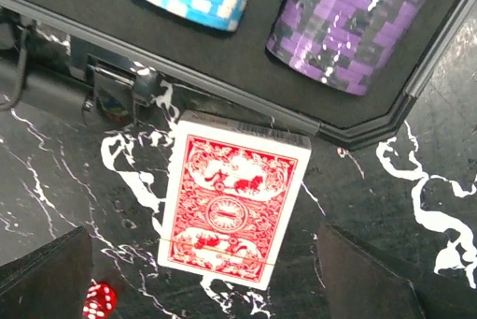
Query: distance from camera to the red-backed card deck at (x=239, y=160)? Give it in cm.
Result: The distance from the camera to the red-backed card deck at (x=239, y=160) comes out to 19.8 cm.
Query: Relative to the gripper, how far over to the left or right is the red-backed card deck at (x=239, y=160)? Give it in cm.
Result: Relative to the jaws, the side-to-side position of the red-backed card deck at (x=239, y=160) is 1.6 cm to the right.
